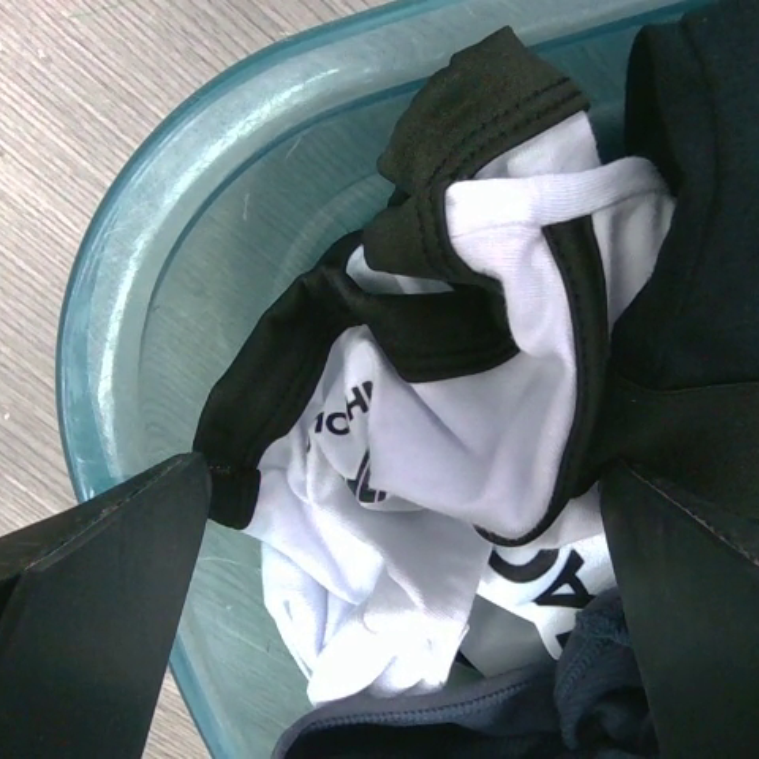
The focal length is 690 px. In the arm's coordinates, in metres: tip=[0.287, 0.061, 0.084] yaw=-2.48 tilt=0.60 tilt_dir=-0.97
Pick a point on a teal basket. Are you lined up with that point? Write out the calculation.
Teal basket: pixel (283, 204)
Spot straight below the gripper: (398, 470)
Gap right in the picture ≈ -0.032 m
Gap up in the picture ≈ 0.055 m
Picture right, in the arm's axes = (cos(yaw), sin(yaw)) = (cos(-2.48), sin(-2.48)) = (-0.789, -0.614)
Picture up, in the arm's axes = (-sin(yaw), cos(yaw)) = (0.614, -0.789)
Move = gap right × picture right + gap up × picture up = -0.032 × (-0.789, -0.614) + 0.055 × (0.614, -0.789) = (0.059, -0.024) m
Target = tip + move = (0.287, 0.061) + (0.059, -0.024) = (0.346, 0.037) m
Length of the move = √(0.059² + (-0.024)²) = 0.064 m
Lined up (within 0.02 m)? 0.064 ≥ 0.02, so no
